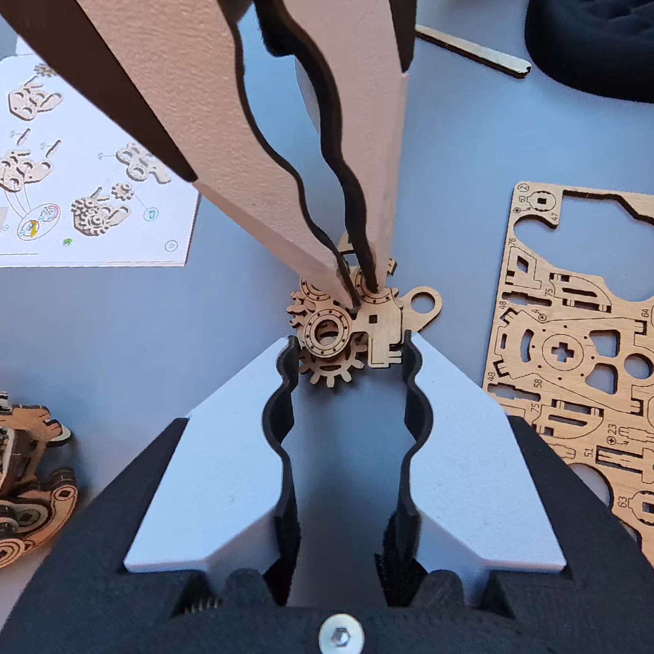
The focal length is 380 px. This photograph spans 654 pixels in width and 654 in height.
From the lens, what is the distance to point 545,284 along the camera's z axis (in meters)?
0.156

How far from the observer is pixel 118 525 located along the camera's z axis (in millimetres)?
68

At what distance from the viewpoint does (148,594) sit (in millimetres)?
56

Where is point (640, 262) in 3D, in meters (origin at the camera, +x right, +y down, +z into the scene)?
(0.133, -0.026, 0.156)

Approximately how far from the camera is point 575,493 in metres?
0.067

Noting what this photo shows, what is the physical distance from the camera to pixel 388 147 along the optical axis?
0.115m

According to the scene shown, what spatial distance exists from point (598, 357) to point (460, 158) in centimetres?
11.3

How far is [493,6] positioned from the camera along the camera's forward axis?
232 millimetres

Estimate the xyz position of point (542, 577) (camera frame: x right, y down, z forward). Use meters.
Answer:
(0.035, 0.040, 0.054)

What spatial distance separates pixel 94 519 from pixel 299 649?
0.153 feet

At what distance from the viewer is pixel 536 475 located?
0.234ft

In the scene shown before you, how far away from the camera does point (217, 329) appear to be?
0.176m

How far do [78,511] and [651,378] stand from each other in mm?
228

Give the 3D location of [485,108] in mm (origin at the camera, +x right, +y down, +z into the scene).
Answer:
(81, -108, 203)

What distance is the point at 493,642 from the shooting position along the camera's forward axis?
4.3 cm
